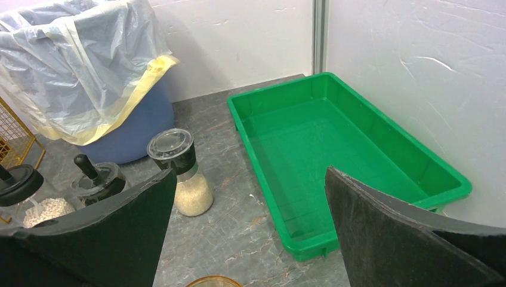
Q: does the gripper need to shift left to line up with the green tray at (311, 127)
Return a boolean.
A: false
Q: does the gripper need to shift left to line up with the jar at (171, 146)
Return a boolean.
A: true
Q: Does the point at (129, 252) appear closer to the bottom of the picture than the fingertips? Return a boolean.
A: true
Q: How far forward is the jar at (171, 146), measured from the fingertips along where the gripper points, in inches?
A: approximately 5.1 inches
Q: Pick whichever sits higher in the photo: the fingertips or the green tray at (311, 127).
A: the green tray at (311, 127)
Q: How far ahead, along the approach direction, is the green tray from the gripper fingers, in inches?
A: approximately 11.3 inches
